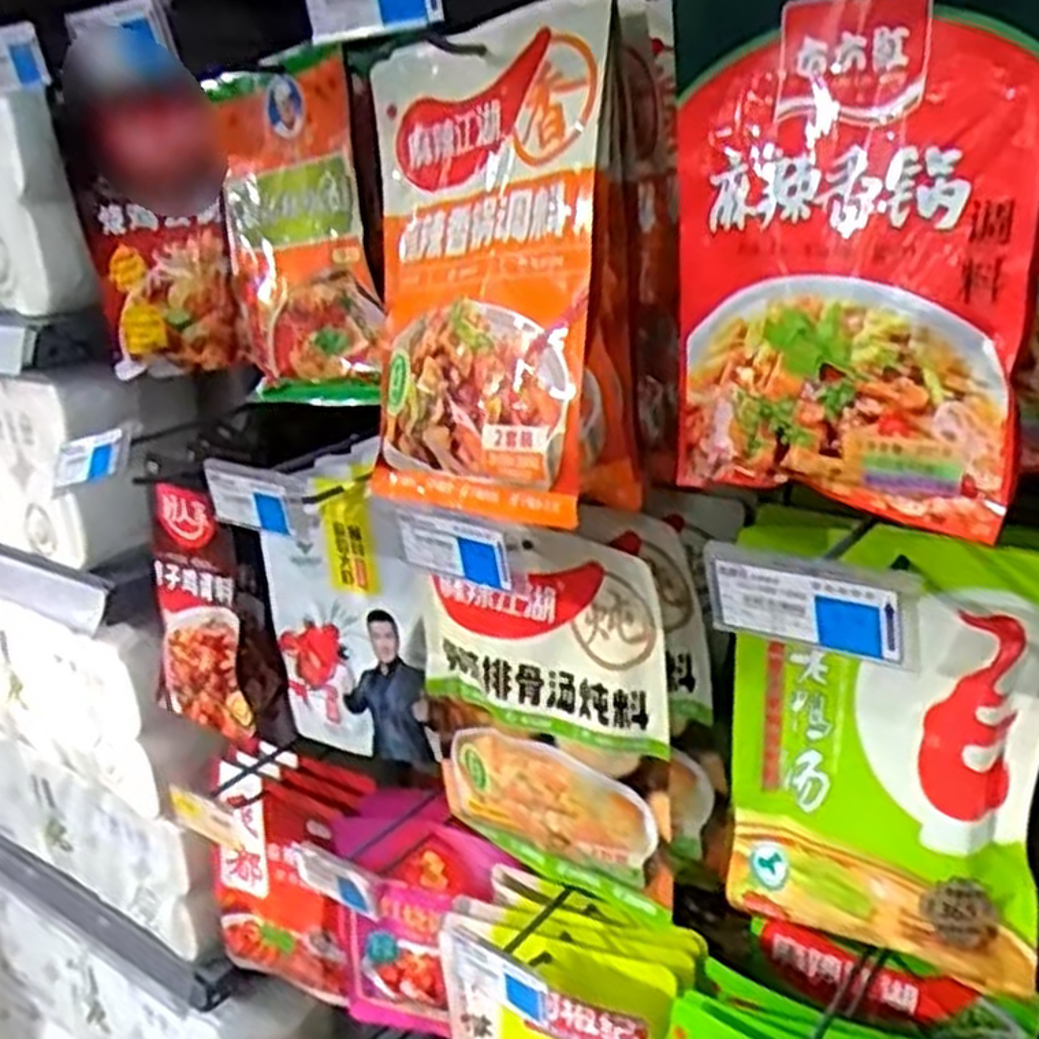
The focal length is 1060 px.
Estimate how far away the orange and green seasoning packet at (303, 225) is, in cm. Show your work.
Endpoints: (307, 47), (362, 404)
Actual span ~ 25.7 cm
Span in pixels = sqrt((362 - 307)**2 + (404 - 47)**2) = 361 px
Distance = focal length * actual span / span in pixels = 1060 * 25.7 / 361 = 75.5 cm
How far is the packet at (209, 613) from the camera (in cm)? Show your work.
Endpoints: (183, 487), (212, 730)
Actual span ~ 21.4 cm
Span in pixels = sqrt((212 - 183)**2 + (730 - 487)**2) = 245 px
Distance = focal length * actual span / span in pixels = 1060 * 21.4 / 245 = 92.6 cm
